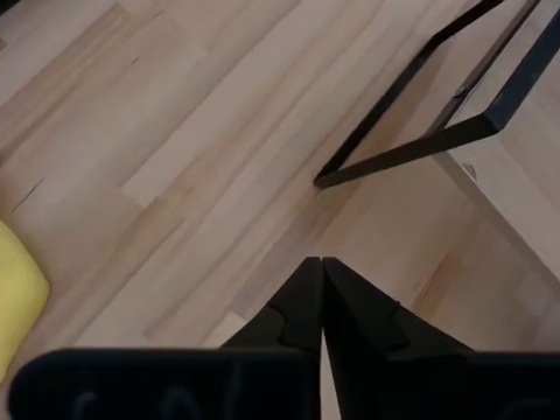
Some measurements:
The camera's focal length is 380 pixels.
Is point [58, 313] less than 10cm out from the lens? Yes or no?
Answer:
no
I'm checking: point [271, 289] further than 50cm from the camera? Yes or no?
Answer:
no
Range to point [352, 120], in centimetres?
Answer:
~34.0cm
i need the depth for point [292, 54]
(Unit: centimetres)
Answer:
~32.7cm
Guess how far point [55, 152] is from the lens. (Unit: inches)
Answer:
~10.3in
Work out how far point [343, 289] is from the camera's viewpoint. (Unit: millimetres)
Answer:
~83mm
